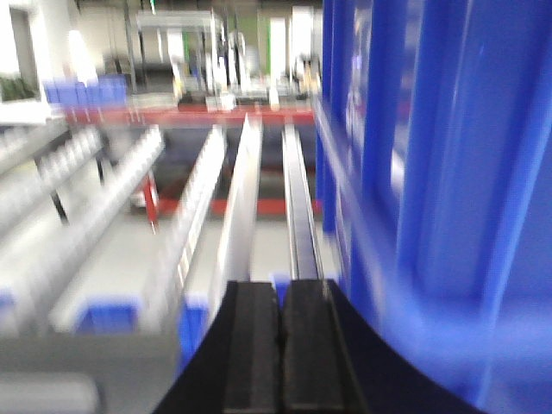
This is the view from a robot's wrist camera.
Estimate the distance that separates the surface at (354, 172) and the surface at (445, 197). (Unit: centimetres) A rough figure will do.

about 17cm

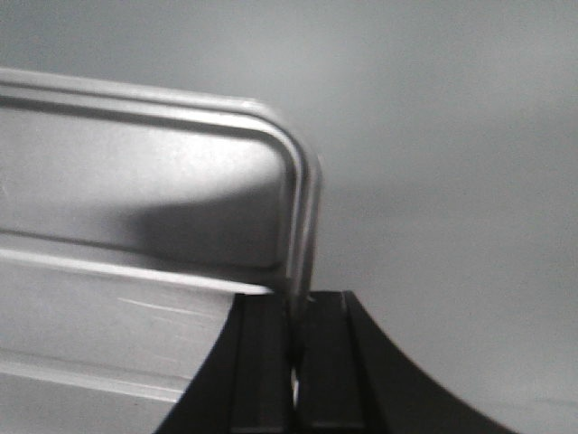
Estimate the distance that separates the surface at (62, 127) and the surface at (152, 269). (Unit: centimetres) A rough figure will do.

about 5cm

